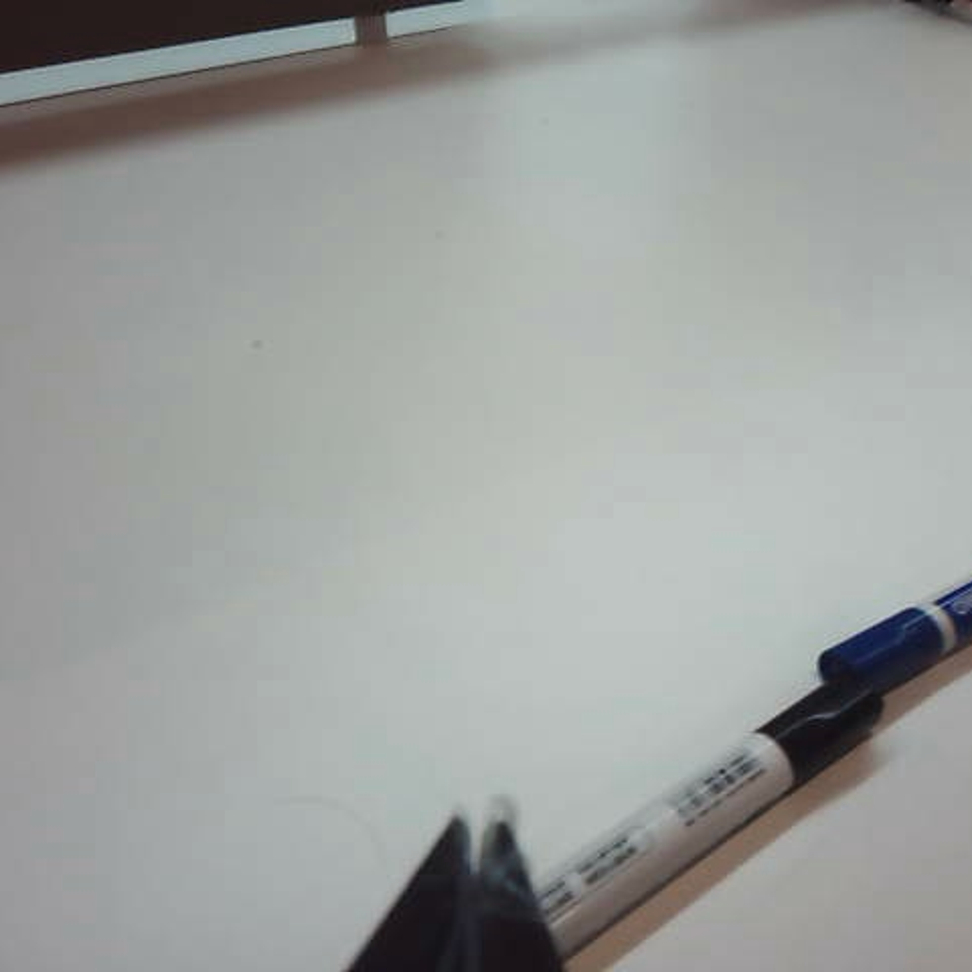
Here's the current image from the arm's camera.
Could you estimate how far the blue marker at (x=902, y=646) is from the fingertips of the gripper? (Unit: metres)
0.172
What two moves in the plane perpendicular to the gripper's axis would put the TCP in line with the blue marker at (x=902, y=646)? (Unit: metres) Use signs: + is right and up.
(0.094, -0.071)
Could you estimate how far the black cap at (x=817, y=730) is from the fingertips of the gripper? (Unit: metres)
0.144
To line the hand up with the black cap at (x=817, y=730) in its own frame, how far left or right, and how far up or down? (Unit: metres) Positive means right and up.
(0.068, -0.078)
